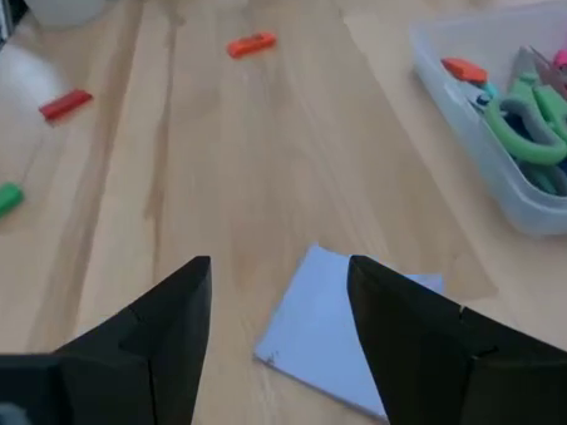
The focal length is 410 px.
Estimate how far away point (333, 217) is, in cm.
26.1
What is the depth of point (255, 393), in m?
0.20
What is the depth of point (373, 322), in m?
0.09
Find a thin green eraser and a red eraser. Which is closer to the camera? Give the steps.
Thin green eraser: at (5, 198), depth ~ 30.8 cm
Red eraser: at (64, 104), depth ~ 38.8 cm
Comparison: 30.8 < 38.8
Answer: thin green eraser
